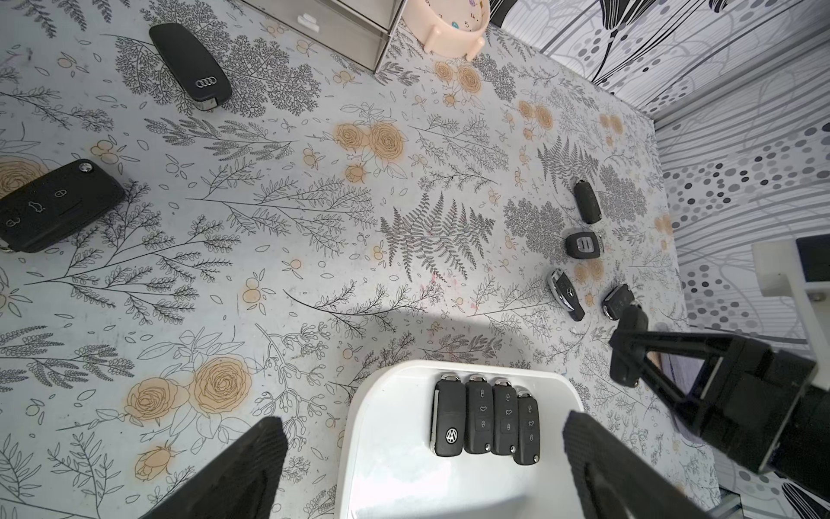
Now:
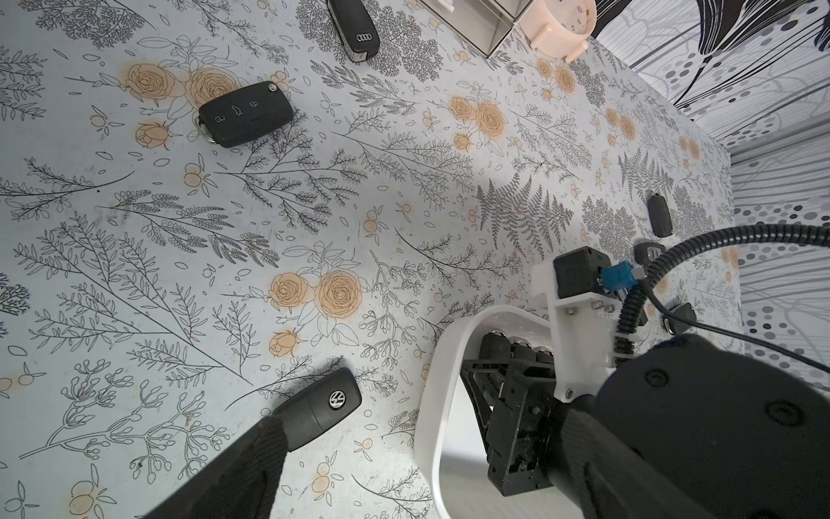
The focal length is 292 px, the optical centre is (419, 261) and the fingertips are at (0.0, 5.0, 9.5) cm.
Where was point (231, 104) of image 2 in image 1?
[27, 200]
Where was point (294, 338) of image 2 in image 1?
[168, 453]
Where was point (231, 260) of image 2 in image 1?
[66, 384]
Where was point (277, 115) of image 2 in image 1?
[99, 198]
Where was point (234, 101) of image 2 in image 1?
[30, 197]
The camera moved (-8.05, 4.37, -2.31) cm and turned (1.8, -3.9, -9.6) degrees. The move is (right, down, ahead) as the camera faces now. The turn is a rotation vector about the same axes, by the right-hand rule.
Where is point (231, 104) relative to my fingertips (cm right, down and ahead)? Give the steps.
Match in image 1: (27, 200)
Lens distortion: small
Corrected for the turn = (27, 200) rotated by (-1.8, 3.9, 9.6) degrees = (94, 157)
Disparity in x = 94 − 231 = -137 px
Pixels from centre = 94 − 419 = -325 px
Depth = (focal length × move right − pixels from centre × move ahead) ÷ disparity = (292 × (-8.05) − (-325) × (-2.31)) ÷ (-137) = (-2350.6 − 750.75) ÷ (-137) = -3101.35 ÷ (-137) = 22.6 cm
Right of the camera ≈ -14.6 cm
Down from the camera ≈ -11.4 cm
Offset = (right, down, depth) − fingertips = (-14.6, -11.4, 22.6) − (0.0, 5.0, 9.5) = (-14.6, -16.4, 13.1) cm
Between the fingers? no
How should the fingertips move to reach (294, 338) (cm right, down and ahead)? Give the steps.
Match in image 1: (168, 453)
Lens distortion: small
Corrected for the turn = (168, 453) rotated by (-1.8, 3.9, 9.6) degrees = (169, 413)
Disparity in x = 169 − 294 = -125 px
Pixels from centre = 169 − 419 = -250 px
Depth = (focal length × move right − pixels from centre × move ahead) ÷ disparity = (292 × (-8.05) − (-250) × (-2.31)) ÷ (-125) = (-2350.6 − 577.5) ÷ (-125) = -2928.1 ÷ (-125) = 23.4 cm
Right of the camera ≈ -10.0 cm
Down from the camera ≈ 5.8 cm
Offset = (right, down, depth) − fingertips = (-10.0, 5.8, 23.4) − (0.0, 5.0, 9.5) = (-10.0, 0.8, 13.9) cm
Between the fingers? no
